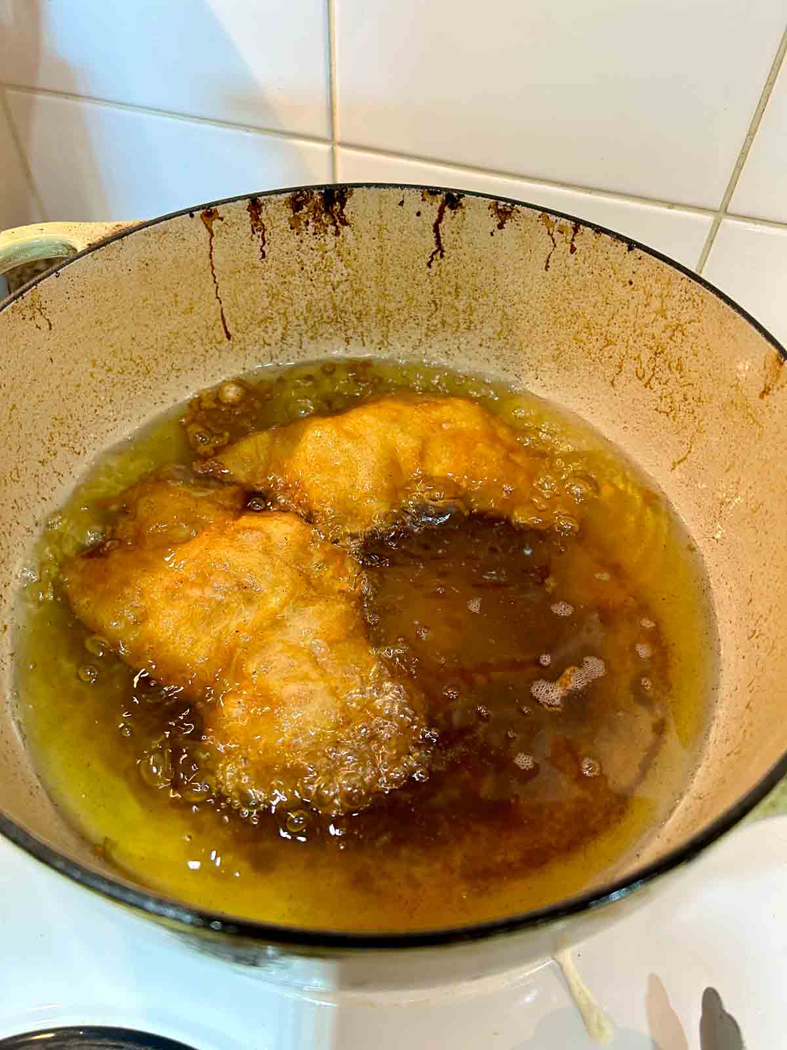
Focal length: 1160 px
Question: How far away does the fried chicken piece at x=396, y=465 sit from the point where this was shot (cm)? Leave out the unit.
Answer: 38.2

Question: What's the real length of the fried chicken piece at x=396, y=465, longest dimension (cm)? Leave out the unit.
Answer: 12.5

